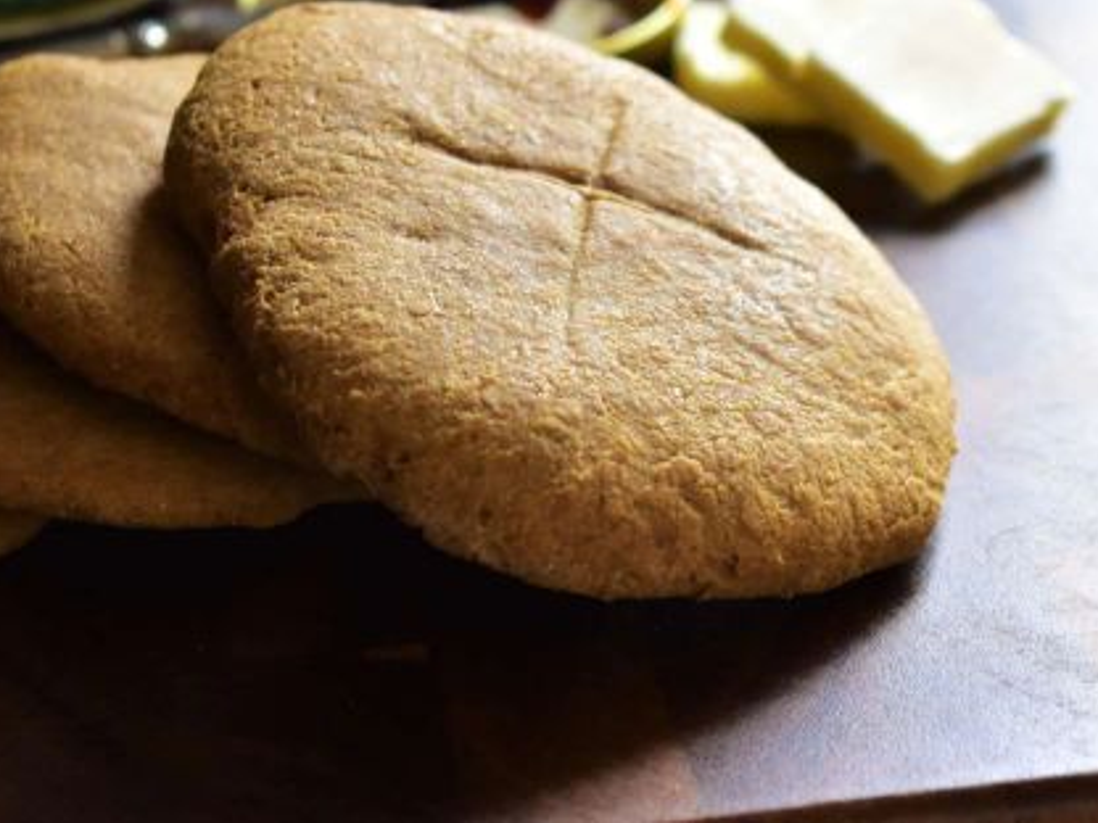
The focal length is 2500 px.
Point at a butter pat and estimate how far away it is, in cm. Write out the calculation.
Pixel: (935, 85)
Opposite edges: (814, 56), (1059, 114)
Size in pixels = sqrt((1059 - 814)^2 + (114 - 56)^2) = 252 px
Physical size ≈ 4.1 cm
Distance = focal length * physical size / size in pixels = 2500 * 4.1 / 252 = 40.7 cm
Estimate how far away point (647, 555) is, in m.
0.30
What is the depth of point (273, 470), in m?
0.32
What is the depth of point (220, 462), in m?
0.32
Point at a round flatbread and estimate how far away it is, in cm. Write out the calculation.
Pixel: (563, 309)
Opposite edges: (188, 98), (933, 520)
Size in pixels = sqrt((933 - 188)^2 + (520 - 98)^2) = 856 px
Physical size ≈ 10.9 cm
Distance = focal length * physical size / size in pixels = 2500 * 10.9 / 856 = 31.8 cm
